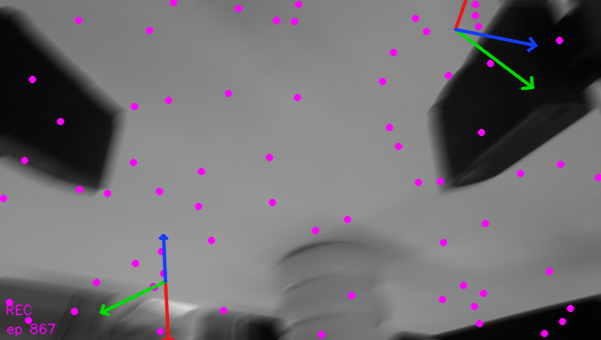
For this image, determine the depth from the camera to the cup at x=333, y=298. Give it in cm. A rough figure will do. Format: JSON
{"result_cm": 27}
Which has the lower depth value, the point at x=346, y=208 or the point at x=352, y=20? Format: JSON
{"result": "point at x=352, y=20"}
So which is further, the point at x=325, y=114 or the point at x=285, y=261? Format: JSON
{"result": "point at x=285, y=261"}
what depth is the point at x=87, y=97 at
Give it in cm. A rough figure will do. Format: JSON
{"result_cm": 7}
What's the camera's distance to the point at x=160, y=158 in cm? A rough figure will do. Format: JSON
{"result_cm": 20}
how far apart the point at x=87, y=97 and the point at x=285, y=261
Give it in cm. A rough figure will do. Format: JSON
{"result_cm": 26}
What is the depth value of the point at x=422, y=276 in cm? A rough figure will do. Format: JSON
{"result_cm": 39}
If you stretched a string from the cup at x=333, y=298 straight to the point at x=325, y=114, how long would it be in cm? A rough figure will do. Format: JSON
{"result_cm": 16}
